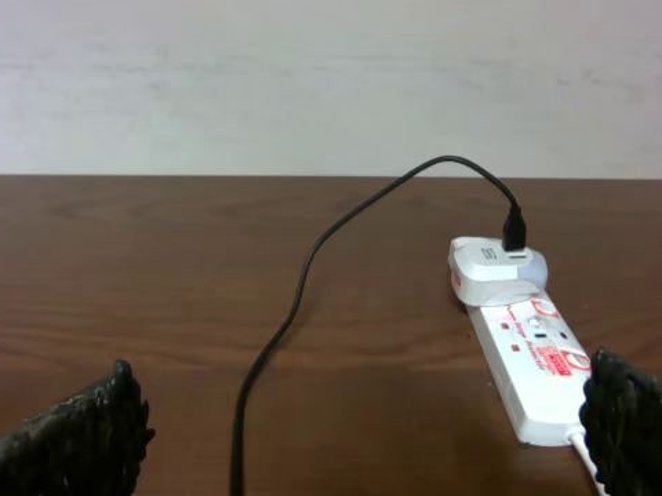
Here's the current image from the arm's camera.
Operator: Any socket in view?
Robot: Yes
Operator: Point (62, 262) or point (610, 70), farther from camera?
Robot: point (610, 70)
